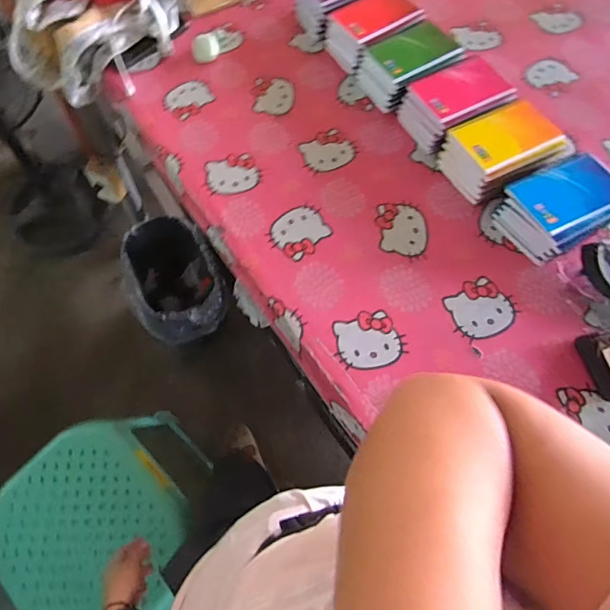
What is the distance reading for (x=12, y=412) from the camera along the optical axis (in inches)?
54.01

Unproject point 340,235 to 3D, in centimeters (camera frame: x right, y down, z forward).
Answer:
(4.5, -10.1, 60.2)

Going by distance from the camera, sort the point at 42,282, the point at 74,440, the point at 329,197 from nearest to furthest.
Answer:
the point at 329,197
the point at 74,440
the point at 42,282

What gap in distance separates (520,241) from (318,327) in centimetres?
30.0

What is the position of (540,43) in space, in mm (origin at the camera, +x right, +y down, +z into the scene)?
(399, -457, 766)

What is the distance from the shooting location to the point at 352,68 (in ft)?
2.301

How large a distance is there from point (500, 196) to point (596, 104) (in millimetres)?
268

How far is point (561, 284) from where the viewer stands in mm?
602

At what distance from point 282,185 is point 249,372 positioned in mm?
873

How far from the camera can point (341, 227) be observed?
0.604 metres

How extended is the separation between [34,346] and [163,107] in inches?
45.70

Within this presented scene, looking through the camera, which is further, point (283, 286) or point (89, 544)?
point (89, 544)

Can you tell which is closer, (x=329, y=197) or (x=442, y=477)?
(x=442, y=477)

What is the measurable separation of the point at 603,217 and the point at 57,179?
1.518 m

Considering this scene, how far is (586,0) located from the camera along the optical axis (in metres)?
0.803

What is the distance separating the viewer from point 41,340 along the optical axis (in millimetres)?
1417

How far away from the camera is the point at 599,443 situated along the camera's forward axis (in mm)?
244

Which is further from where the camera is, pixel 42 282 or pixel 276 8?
pixel 42 282

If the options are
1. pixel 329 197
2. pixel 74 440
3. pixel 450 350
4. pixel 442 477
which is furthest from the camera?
pixel 74 440

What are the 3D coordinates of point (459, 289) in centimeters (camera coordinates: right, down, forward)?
(19.7, -2.3, 58.8)

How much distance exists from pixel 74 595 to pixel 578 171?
0.941 meters

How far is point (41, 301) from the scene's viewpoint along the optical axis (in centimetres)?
140.9

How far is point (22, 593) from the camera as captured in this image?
2.014ft
